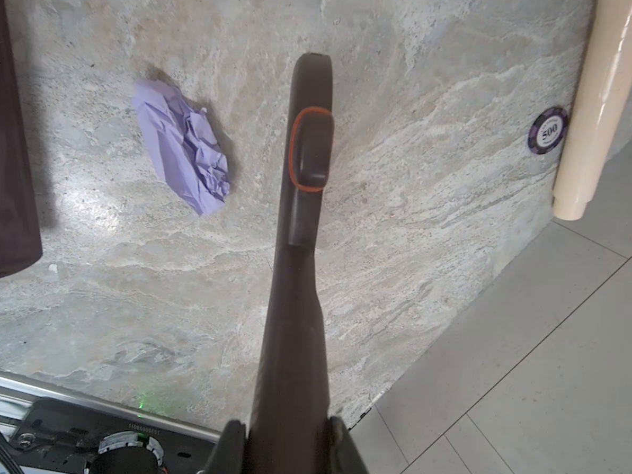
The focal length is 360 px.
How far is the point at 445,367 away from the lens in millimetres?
495

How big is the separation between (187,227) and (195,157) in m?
0.055

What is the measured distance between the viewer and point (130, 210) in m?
0.245

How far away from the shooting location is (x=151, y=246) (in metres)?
0.263

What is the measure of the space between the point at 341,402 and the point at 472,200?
25.9cm

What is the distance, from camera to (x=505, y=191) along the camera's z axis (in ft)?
1.232

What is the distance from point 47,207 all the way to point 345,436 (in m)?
0.243

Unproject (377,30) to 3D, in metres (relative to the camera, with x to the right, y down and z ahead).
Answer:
(0.041, -0.135, 0.259)

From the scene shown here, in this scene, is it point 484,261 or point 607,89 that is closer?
point 607,89

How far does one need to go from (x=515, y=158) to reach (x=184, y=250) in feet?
1.028

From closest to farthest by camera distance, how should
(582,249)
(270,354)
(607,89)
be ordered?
(270,354), (607,89), (582,249)

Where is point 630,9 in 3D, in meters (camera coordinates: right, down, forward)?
(0.224, -0.154, 0.290)

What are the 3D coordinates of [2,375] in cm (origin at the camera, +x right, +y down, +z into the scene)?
(-25.7, 10.5, 26.1)

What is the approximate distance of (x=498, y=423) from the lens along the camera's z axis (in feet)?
1.420

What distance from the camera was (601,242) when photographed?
0.448 m

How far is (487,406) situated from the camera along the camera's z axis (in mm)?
446

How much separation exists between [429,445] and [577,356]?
192mm

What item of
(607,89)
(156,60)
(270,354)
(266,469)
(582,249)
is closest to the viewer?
(266,469)

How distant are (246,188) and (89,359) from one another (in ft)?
0.633

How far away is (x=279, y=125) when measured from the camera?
26.1 cm

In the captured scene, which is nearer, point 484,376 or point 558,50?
point 558,50

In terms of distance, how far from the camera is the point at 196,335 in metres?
0.316
